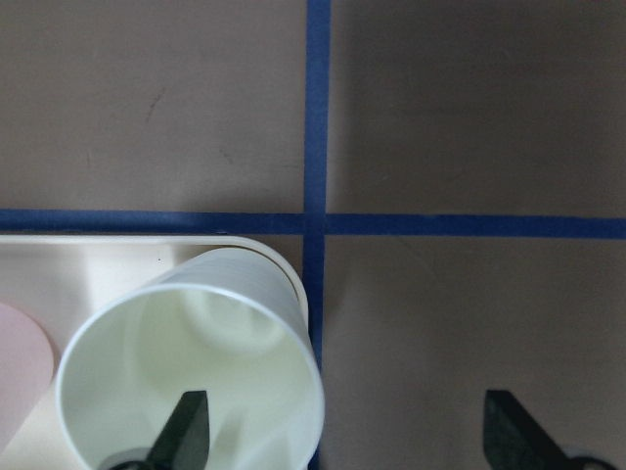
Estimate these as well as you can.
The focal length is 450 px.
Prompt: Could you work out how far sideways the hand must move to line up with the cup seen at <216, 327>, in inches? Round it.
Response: Left 2 inches

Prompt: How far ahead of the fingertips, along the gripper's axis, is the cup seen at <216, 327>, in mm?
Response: 53 millimeters

